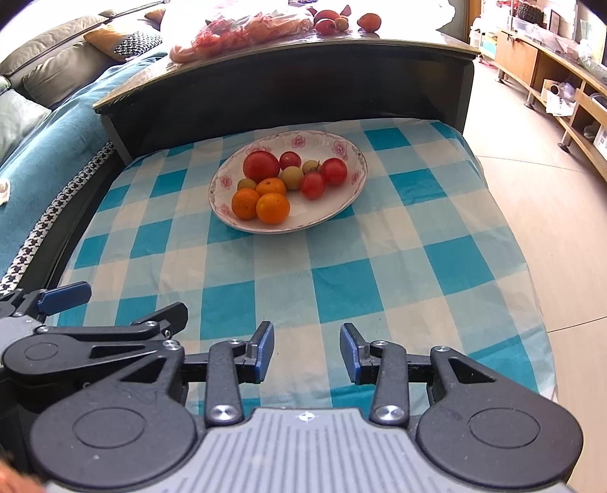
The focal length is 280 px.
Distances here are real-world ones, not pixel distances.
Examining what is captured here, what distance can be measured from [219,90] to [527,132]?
122.5cm

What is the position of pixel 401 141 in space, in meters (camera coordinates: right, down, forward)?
(0.137, -0.176, 0.362)

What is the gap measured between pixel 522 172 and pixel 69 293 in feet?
3.59

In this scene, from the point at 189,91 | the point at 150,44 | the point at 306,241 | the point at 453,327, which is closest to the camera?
the point at 453,327

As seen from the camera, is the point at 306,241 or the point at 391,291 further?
the point at 306,241

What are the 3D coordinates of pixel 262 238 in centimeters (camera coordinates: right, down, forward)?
(-4.7, -2.7, 29.8)

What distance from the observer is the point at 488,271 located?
22.8cm

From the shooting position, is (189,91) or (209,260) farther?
(189,91)

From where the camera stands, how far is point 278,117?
409mm

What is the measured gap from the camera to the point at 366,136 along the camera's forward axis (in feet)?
1.25

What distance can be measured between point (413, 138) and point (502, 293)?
257 millimetres

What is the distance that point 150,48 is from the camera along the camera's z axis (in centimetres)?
92.3

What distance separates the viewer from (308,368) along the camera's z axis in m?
0.21

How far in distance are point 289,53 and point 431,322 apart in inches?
14.61

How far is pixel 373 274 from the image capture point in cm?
25.3

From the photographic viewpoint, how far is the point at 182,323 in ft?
0.57

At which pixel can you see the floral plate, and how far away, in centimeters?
[352, 151], 31.5 centimeters

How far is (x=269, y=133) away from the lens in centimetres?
41.6
